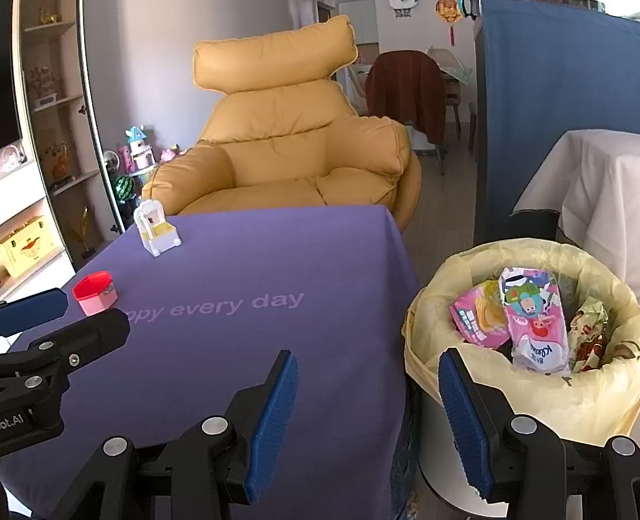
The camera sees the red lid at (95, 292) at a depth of 0.41 meters.
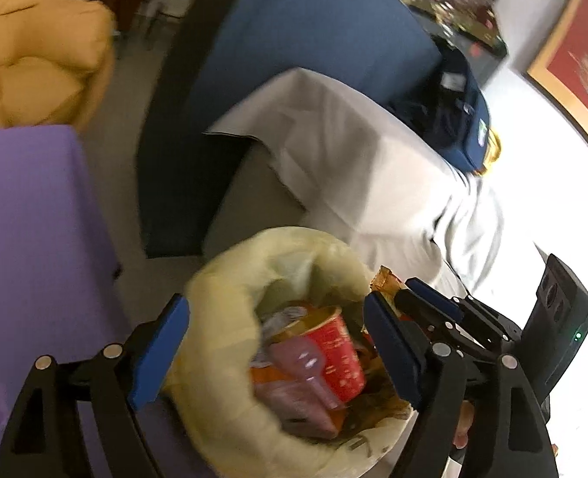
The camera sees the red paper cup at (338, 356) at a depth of 0.21 meters.
